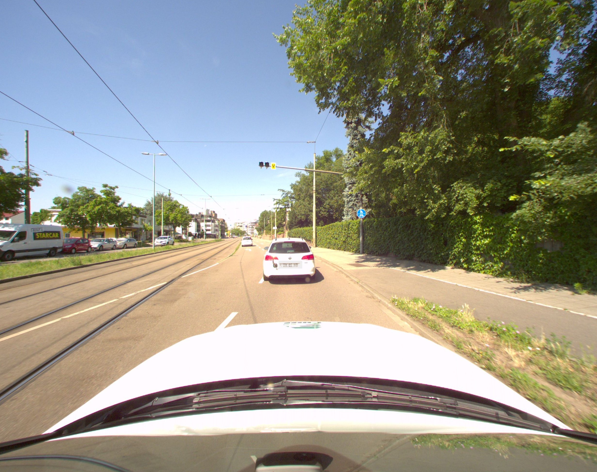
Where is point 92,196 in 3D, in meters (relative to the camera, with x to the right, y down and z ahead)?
(-34.83, -6.64, 39.74)

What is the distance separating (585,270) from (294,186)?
3799cm

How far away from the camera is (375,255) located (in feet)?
46.0

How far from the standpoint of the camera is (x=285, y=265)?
6.82m

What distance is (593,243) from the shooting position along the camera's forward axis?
18.5ft

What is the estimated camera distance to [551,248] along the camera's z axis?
6.40m

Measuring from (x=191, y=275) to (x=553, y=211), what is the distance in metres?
11.4

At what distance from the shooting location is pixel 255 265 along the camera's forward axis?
1201cm

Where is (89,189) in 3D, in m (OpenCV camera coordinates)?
(-34.82, -7.72, 39.12)

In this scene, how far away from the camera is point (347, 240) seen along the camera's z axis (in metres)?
18.9

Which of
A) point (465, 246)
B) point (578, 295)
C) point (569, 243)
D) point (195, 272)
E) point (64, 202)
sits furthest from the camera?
point (64, 202)

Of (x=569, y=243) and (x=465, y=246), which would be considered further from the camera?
(x=465, y=246)

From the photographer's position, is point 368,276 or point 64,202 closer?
point 368,276

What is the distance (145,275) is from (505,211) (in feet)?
41.0

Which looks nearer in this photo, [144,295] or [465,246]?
[144,295]

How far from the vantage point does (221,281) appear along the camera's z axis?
7.91 m

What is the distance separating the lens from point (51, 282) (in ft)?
25.8

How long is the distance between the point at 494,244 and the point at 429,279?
109 inches

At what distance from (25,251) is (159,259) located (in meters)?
11.2

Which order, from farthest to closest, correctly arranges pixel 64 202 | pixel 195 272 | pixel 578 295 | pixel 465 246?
pixel 64 202
pixel 195 272
pixel 465 246
pixel 578 295

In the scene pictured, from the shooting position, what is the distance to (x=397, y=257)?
41.6ft

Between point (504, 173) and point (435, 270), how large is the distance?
393 centimetres

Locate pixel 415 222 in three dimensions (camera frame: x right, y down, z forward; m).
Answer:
(5.66, -0.64, 11.27)
